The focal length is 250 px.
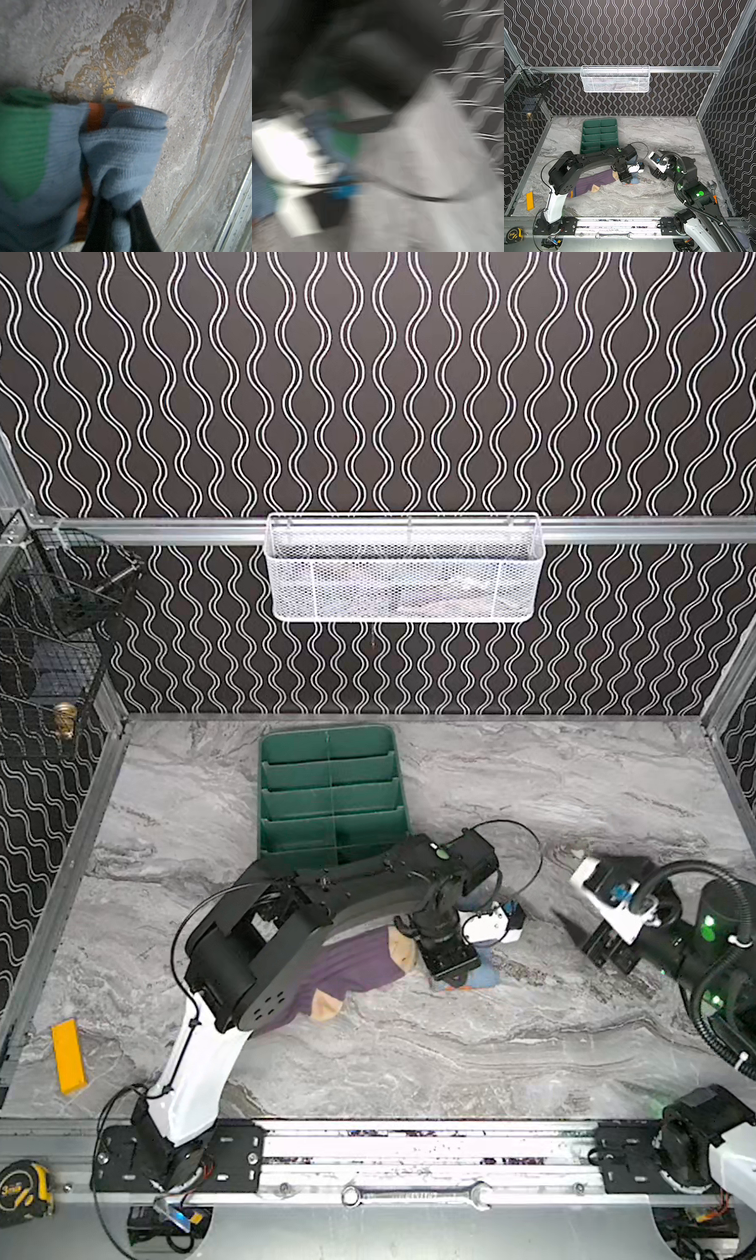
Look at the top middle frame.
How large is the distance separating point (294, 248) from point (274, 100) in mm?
165

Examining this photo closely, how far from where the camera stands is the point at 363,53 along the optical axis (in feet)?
0.483

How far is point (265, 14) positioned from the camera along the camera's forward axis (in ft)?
0.433

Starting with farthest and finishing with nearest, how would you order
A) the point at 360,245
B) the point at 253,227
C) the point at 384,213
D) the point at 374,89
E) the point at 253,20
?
the point at 384,213
the point at 360,245
the point at 253,227
the point at 374,89
the point at 253,20

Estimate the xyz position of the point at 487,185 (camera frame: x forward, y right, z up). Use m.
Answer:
(0.533, 0.194, -0.105)

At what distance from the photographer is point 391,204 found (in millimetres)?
362

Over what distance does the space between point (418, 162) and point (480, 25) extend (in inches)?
13.19

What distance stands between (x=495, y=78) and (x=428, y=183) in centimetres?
29.7

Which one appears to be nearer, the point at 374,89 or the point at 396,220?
the point at 374,89

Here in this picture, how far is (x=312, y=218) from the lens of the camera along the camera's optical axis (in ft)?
0.559

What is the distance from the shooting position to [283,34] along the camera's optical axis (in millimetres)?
139

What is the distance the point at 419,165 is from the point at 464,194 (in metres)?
0.100

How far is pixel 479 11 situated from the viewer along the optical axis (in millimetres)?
608

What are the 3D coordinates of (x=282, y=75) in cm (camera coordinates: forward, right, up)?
(15.4, -6.1, 3.0)

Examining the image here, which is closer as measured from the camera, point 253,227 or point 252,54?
point 252,54

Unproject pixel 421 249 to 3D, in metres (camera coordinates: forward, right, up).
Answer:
(0.361, 0.055, -0.158)

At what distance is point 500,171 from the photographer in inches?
23.02

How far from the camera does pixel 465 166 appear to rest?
516 millimetres

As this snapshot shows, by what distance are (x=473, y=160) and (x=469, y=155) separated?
0.011 meters

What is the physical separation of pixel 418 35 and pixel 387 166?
26.2 centimetres

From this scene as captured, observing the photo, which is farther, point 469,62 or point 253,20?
point 469,62

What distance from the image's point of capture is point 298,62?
158mm

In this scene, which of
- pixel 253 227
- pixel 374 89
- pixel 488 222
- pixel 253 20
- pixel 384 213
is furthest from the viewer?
pixel 488 222
